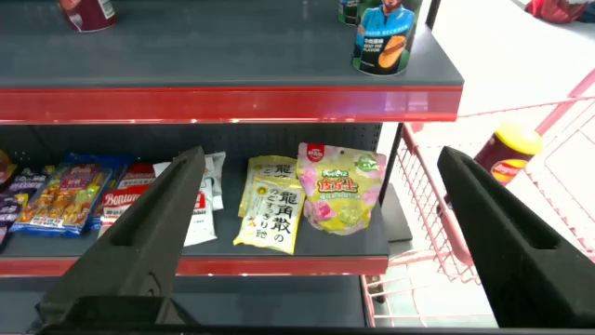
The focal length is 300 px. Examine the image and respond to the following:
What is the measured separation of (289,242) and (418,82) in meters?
0.44

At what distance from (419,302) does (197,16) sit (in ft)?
3.54

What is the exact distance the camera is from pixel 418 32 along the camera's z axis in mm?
430

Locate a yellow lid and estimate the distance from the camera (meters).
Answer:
(520,138), 0.453 meters

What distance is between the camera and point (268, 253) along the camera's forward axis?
660 millimetres

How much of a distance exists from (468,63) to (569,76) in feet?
2.13

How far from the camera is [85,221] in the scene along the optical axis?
70.0 centimetres

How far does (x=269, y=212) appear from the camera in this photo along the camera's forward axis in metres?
0.70

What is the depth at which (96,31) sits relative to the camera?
19.12 inches

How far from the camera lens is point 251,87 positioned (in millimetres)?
349

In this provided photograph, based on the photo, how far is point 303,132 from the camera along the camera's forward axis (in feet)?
2.59

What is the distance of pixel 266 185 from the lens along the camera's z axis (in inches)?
29.54

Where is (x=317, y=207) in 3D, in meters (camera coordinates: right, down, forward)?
(0.049, 0.087, 0.651)

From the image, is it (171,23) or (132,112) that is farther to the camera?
(171,23)

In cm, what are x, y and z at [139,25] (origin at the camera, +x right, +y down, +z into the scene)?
(-24.7, -22.4, 49.9)

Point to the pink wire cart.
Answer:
(548, 186)

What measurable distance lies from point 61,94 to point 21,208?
572 millimetres

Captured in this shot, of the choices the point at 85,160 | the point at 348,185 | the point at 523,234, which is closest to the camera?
the point at 523,234

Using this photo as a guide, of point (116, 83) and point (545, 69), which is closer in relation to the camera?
point (116, 83)
